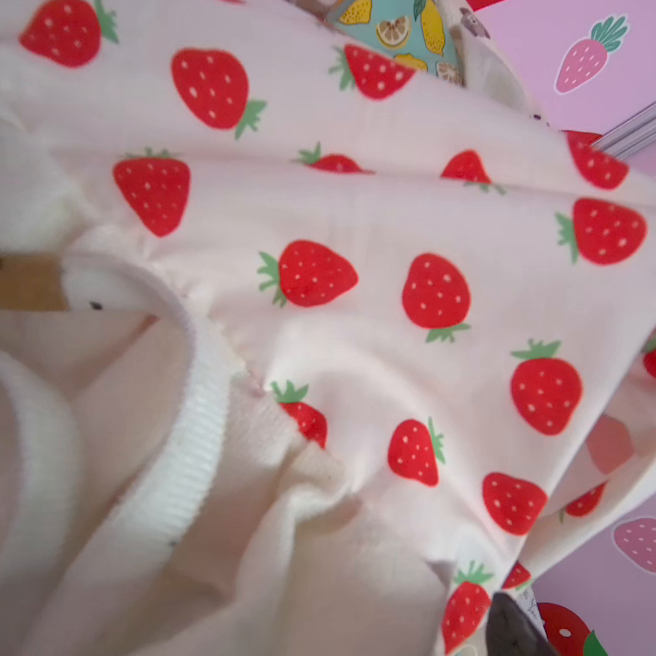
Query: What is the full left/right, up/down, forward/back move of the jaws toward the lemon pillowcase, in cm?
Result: 1.2 cm right, 13.5 cm up, 21.3 cm forward
